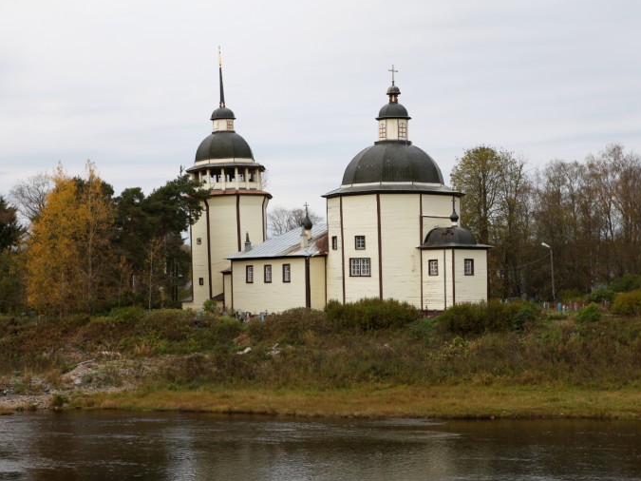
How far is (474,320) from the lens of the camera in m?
38.3

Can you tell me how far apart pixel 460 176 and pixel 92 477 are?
37.2 meters

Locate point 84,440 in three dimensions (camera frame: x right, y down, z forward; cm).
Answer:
(-656, 557, 2627)

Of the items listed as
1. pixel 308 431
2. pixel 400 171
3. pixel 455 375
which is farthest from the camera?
pixel 400 171

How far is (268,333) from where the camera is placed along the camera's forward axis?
41.8 m

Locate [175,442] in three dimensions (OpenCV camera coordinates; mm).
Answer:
(-3991, 5545, 25833)

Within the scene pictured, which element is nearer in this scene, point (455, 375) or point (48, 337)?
point (455, 375)

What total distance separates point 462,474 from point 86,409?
635 inches

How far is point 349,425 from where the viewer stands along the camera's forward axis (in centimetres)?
2819

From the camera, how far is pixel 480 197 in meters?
54.9

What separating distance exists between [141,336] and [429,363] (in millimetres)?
14732

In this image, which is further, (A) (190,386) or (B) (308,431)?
(A) (190,386)

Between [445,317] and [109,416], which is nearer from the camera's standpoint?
[109,416]

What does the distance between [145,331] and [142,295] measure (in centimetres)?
791

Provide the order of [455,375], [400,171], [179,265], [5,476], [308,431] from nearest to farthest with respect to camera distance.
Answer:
[5,476], [308,431], [455,375], [400,171], [179,265]

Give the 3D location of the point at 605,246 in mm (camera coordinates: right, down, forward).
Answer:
(18484, 401, 60284)

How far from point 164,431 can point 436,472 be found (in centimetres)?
954

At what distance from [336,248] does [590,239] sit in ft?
75.8

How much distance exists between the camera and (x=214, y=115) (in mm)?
57341

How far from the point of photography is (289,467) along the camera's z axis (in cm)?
2255

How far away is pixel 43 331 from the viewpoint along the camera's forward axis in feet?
146

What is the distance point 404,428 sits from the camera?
2740cm

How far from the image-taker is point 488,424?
27.7 meters
